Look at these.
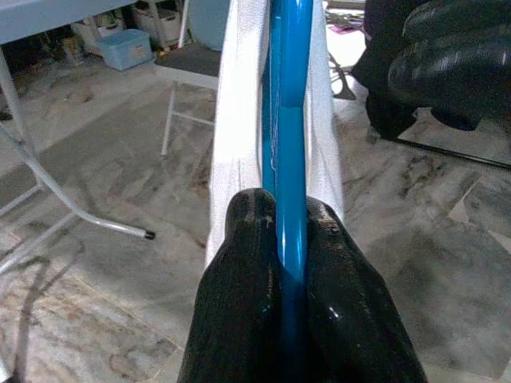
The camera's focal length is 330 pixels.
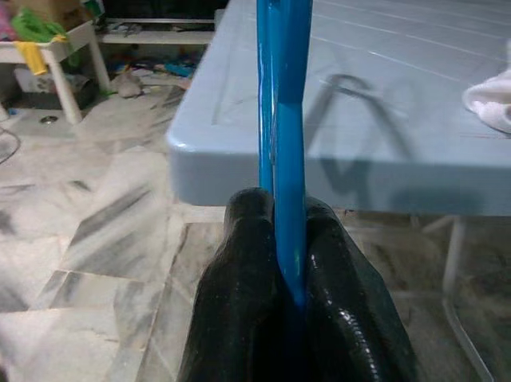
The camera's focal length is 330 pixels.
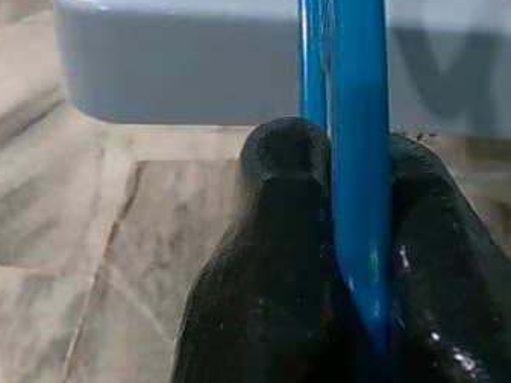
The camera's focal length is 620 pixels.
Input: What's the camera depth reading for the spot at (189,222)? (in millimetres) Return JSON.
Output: {"estimate_mm": 1040}
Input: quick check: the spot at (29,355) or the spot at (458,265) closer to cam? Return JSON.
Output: {"estimate": "spot at (458,265)"}
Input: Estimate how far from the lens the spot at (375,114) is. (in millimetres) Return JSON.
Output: {"estimate_mm": 69}
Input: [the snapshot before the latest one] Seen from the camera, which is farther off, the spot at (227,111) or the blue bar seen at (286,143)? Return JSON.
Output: {"estimate": "spot at (227,111)"}
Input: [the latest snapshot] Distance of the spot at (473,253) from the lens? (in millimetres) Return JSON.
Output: {"estimate_mm": 63}
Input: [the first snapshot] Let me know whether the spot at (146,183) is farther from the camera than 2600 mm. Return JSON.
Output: {"estimate": false}
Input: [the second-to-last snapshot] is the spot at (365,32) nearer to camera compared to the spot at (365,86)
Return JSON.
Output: {"estimate": false}
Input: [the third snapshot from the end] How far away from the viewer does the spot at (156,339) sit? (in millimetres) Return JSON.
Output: {"estimate_mm": 798}
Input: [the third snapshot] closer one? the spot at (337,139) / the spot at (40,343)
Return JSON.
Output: {"estimate": "spot at (337,139)"}
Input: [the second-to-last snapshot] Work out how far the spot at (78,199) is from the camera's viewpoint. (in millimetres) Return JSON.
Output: {"estimate_mm": 1212}
